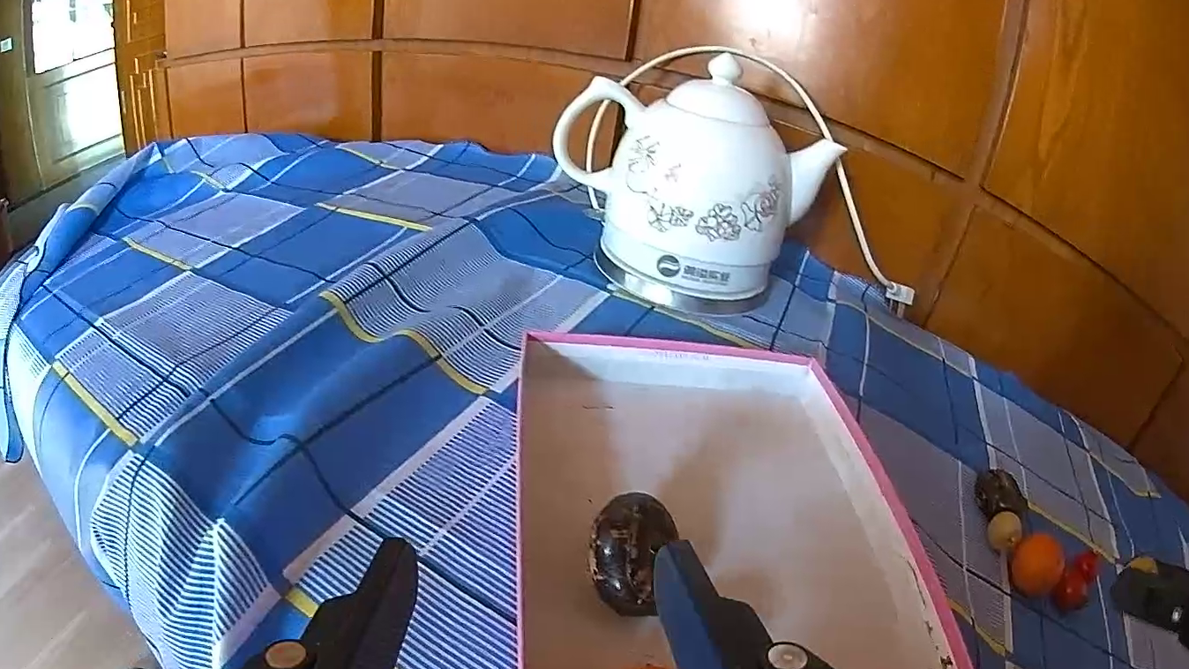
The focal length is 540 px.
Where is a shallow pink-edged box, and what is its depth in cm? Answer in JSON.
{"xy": [773, 484], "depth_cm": 26.5}
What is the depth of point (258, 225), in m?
0.473
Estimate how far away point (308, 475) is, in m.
0.225
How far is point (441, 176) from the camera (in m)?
0.597
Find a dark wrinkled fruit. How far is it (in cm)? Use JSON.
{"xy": [630, 556], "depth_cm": 18.6}
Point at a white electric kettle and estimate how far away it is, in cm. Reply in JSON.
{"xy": [699, 206], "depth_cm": 35.3}
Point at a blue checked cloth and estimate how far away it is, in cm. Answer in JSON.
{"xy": [257, 358], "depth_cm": 28.6}
